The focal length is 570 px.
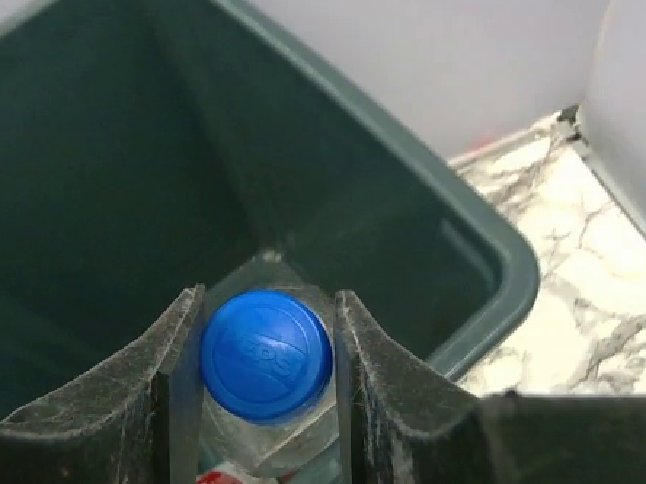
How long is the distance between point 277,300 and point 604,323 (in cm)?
47.1

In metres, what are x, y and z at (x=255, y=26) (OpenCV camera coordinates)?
(-0.033, -0.105, 0.274)

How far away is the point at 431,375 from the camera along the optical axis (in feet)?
0.298

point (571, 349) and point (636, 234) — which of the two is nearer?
point (571, 349)

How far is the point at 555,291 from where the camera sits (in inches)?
21.36

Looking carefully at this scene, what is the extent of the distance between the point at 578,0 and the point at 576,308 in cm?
27.4

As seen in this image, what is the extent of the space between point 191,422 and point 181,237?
411 millimetres

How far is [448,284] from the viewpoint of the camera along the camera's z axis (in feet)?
0.832

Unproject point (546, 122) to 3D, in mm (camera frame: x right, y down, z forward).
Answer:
(245, -131, 632)

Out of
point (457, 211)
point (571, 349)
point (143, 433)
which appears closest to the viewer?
point (143, 433)

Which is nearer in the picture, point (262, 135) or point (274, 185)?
point (262, 135)

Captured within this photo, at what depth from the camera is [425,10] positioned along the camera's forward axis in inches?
17.95

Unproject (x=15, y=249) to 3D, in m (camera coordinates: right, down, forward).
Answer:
(-0.227, 0.005, 0.409)

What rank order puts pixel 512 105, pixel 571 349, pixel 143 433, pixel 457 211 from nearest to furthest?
pixel 143 433 → pixel 457 211 → pixel 571 349 → pixel 512 105

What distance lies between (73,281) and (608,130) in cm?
53.4

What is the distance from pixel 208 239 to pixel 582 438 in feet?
1.707

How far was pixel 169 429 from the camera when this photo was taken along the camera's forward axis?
99mm

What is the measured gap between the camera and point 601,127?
1.969ft

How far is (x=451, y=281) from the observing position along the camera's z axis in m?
0.248

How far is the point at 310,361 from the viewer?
5.08 inches

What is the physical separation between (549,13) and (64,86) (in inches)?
15.93

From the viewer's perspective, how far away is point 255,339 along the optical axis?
0.130 m

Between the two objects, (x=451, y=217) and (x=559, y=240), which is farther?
(x=559, y=240)
